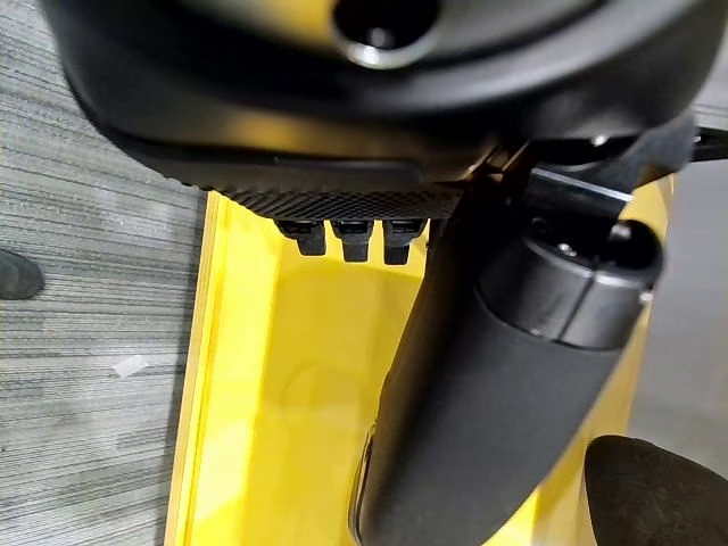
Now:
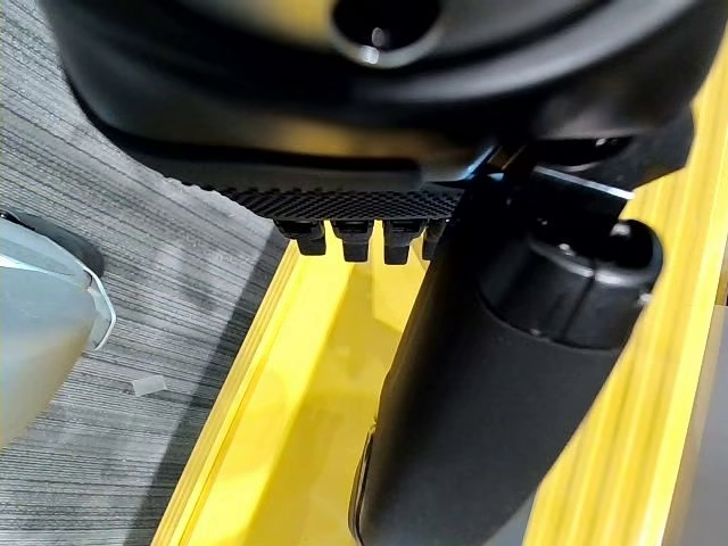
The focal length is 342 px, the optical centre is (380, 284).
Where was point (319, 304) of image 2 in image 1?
[258, 264]
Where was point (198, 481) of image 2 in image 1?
[188, 444]
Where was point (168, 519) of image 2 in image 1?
[175, 475]
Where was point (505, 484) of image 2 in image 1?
on the gripper
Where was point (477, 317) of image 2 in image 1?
on the gripper
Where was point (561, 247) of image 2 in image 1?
on the gripper
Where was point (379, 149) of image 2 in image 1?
on the gripper
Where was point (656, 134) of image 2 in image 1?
on the gripper
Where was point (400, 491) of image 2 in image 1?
on the gripper
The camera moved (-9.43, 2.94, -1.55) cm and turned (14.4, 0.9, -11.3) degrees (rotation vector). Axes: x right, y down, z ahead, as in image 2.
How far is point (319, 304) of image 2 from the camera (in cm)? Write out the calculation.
Match in image 1: (258, 264)
Lens distortion: small
Without the rotation = (258, 264) rotated by (-14.4, -0.9, 11.3) degrees = (249, 326)
Parallax in x = 249 - 319 = -70 px
Pixels from centre = 249 - 380 = -131 px
Depth = (focal length × move right - pixels from centre × move ahead) / parallax = (342 × (-9.43) - (-131) × (-1.55)) / (-70) = (-3225.06 - 203.05) / (-70) = -3428.11 / (-70) = 49.0 cm
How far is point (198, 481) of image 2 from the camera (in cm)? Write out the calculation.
Match in image 1: (188, 444)
Lens distortion: small
Without the rotation = (188, 444) rotated by (-14.4, -0.9, 11.3) degrees = (109, 515)
Parallax in x = 109 - 198 = -89 px
Pixels from centre = 109 - 380 = -271 px
Depth = (focal length × move right - pixels from centre × move ahead) / parallax = (342 × (-9.43) - (-271) × (-1.55)) / (-89) = (-3225.06 - 420.05) / (-89) = -3645.11 / (-89) = 41.0 cm
